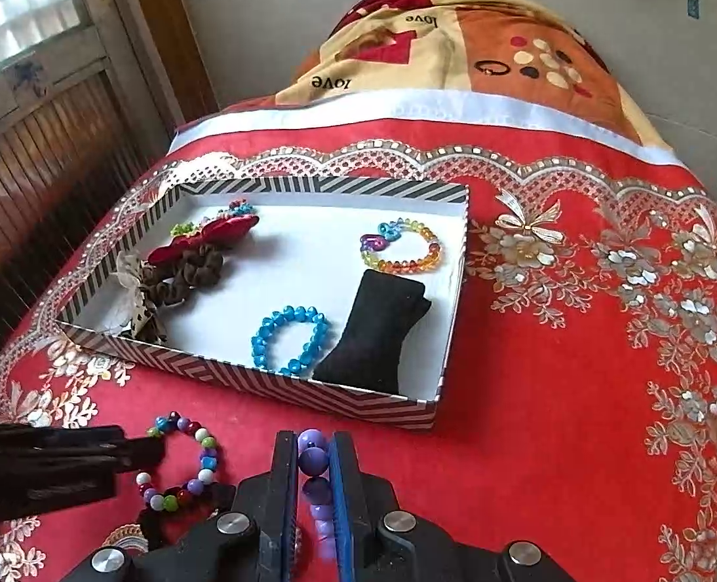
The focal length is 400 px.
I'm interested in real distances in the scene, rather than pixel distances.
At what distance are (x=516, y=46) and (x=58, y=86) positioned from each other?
715mm

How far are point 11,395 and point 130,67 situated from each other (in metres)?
0.65

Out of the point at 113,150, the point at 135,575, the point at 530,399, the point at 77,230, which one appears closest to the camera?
the point at 135,575

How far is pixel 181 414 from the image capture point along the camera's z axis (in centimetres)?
25.2

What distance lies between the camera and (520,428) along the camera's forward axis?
0.728ft

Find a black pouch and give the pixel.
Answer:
(377, 339)

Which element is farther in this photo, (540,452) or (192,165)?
(192,165)

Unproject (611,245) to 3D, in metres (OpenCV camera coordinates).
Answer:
(0.245, -0.050, 0.334)

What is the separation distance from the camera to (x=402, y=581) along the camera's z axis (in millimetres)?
58

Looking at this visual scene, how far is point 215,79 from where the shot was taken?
794 mm

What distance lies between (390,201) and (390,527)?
1.129 ft

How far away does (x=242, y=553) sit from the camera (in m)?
0.06

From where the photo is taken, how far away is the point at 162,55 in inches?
26.07

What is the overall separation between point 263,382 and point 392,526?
0.585 feet

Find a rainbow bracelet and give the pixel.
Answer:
(403, 249)

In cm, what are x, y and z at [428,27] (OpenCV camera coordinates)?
(13.0, -44.3, 56.7)

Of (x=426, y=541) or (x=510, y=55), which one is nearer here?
(x=426, y=541)

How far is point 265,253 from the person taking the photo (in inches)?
14.48

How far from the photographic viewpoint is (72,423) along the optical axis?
250 millimetres
